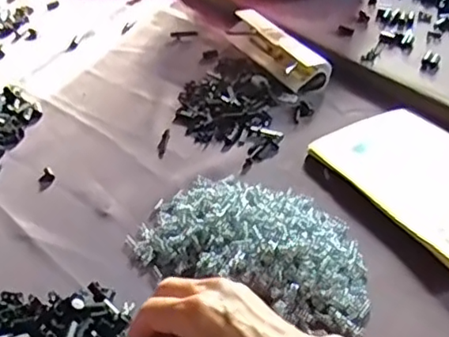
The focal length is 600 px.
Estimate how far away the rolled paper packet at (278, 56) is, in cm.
69.6
